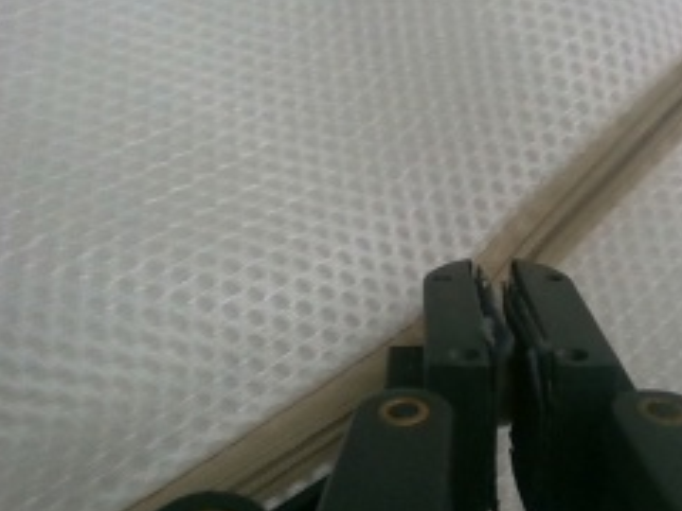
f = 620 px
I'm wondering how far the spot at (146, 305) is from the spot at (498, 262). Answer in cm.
5.6 cm or so.
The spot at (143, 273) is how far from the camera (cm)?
Roughly 9.7 cm from the viewpoint.
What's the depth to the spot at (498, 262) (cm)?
Depth: 10.3 cm.
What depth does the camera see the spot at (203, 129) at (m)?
About 0.114 m from the camera.
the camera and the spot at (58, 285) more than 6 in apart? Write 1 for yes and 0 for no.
0
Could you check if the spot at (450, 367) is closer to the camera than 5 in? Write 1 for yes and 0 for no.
1
